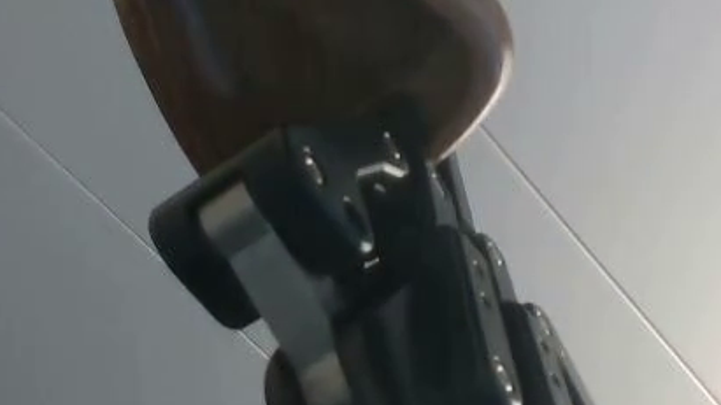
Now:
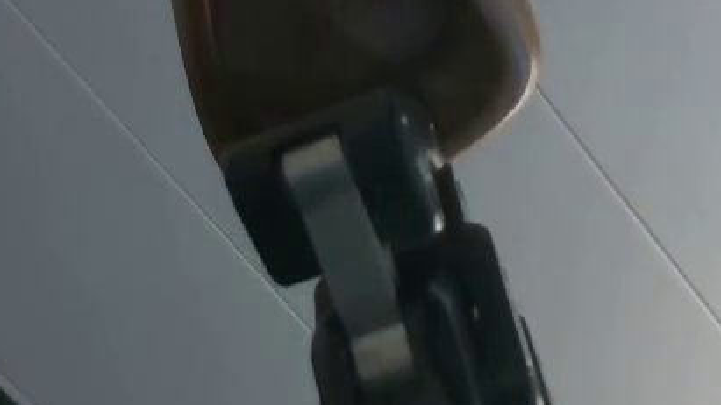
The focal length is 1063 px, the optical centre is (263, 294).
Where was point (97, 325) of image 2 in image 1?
out of view
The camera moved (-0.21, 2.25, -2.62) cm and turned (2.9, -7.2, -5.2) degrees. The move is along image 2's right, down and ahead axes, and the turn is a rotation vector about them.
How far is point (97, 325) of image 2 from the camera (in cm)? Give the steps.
Match in image 1: out of view, so can't triangulate
Depth ≈ 72.7 cm
